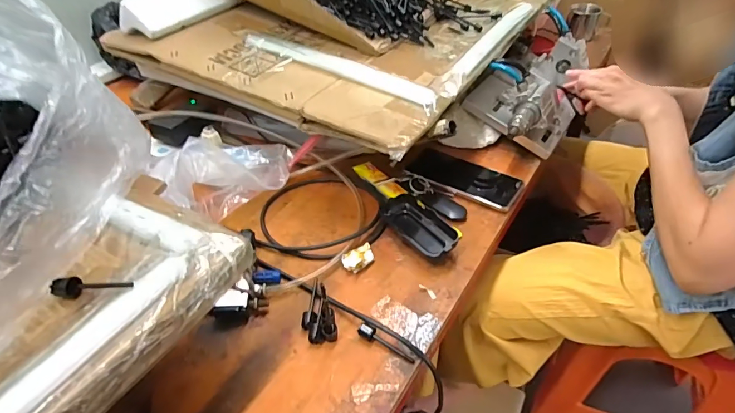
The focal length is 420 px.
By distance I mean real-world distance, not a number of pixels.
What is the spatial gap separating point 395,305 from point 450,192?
20.4cm

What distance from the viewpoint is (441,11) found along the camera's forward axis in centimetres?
73.4

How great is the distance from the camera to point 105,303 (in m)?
0.296

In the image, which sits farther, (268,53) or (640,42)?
(640,42)

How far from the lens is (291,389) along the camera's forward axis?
1.296 ft

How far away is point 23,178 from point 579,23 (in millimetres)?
1126

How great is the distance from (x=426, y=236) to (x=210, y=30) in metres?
0.499

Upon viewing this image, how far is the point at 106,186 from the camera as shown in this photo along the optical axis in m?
0.316

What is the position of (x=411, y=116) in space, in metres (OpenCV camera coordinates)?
(0.055, -0.112, 0.523)

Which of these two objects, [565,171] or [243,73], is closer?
[243,73]

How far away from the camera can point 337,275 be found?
49.3 cm

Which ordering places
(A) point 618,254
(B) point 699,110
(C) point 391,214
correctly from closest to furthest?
(C) point 391,214 → (A) point 618,254 → (B) point 699,110

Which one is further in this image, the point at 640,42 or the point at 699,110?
the point at 640,42

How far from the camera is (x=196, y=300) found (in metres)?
0.315

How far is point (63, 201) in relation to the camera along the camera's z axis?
274 mm

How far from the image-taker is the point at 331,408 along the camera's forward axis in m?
0.383

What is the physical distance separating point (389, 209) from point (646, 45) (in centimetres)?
185.3

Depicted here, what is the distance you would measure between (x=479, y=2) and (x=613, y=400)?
39.60 inches

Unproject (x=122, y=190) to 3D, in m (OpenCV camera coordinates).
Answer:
(-0.227, -0.015, 0.389)

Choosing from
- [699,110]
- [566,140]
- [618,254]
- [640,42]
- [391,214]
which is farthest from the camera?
[640,42]

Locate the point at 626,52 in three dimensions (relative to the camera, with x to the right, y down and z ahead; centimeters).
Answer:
(116.6, -69.4, 189.8)

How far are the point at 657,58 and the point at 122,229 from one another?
2.144 meters

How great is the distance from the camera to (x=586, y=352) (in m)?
0.825
